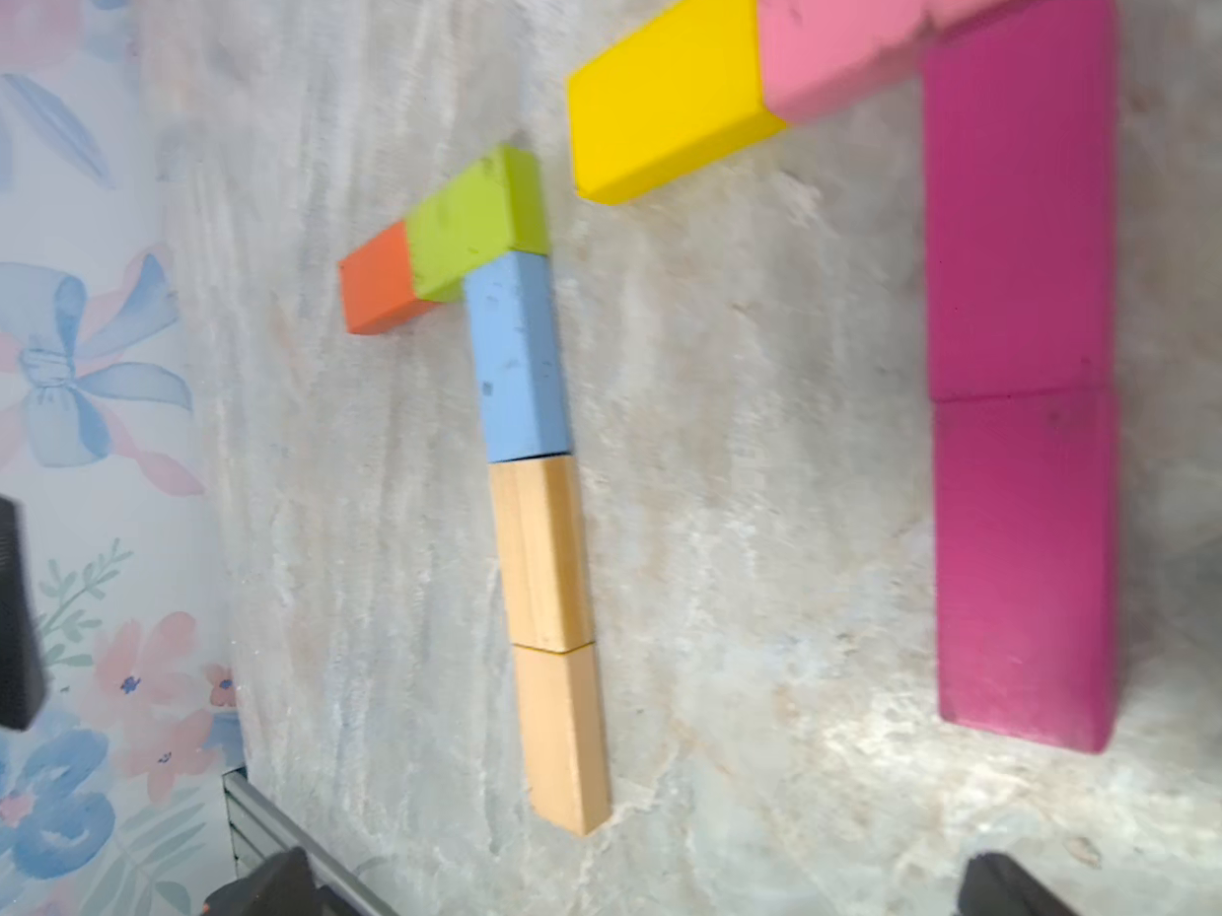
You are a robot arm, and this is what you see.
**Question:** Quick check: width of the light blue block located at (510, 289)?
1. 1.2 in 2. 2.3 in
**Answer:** 1.

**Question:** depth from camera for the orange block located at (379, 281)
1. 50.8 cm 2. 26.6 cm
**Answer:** 2.

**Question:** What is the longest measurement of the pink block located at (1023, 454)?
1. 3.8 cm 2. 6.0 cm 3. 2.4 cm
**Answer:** 2.

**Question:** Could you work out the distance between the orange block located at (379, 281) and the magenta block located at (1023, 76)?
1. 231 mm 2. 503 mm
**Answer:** 1.

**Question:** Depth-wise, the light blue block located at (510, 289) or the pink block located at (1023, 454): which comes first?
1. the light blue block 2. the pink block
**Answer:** 2.

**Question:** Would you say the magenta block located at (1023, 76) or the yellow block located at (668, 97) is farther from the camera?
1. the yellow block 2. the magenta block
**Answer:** 1.

